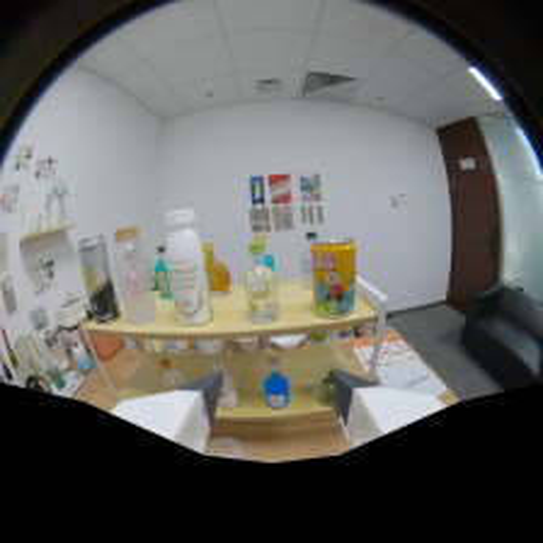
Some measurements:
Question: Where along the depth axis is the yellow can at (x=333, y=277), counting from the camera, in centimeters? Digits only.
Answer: 23.7

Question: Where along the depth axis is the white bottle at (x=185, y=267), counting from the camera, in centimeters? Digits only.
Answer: 24.2

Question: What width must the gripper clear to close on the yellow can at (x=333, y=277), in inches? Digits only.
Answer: 2.0

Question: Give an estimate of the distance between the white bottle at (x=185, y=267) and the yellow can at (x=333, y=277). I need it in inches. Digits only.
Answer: 6.9

